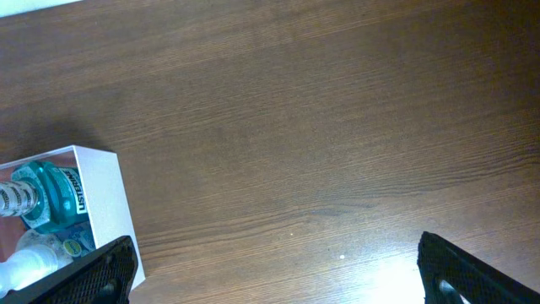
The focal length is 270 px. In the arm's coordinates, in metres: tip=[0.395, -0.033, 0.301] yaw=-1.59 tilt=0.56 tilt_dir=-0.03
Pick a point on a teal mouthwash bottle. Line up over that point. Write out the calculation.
Teal mouthwash bottle: pixel (42, 198)
Where the gripper would land: (266, 202)
Offset right in the image ~ -0.228 m
Offset up in the image ~ 0.009 m
Image right, in the arm's axes = (cos(yaw), sin(yaw)) = (cos(-1.59), sin(-1.59)) = (-0.019, -1.000)
Image up, in the arm's axes = (-sin(yaw), cos(yaw)) = (1.000, -0.019)
Move = offset right * image right + offset up * image up = -0.228 * (-0.019, -1.000) + 0.009 * (1.000, -0.019) = (0.013, 0.228) m
New position = tip + move = (0.395, -0.033) + (0.013, 0.228) = (0.408, 0.195) m
Distance to move = sqrt(0.013**2 + 0.228**2) = 0.228 m
Already lined up (within 0.02 m)? 0.228 >= 0.02, so no
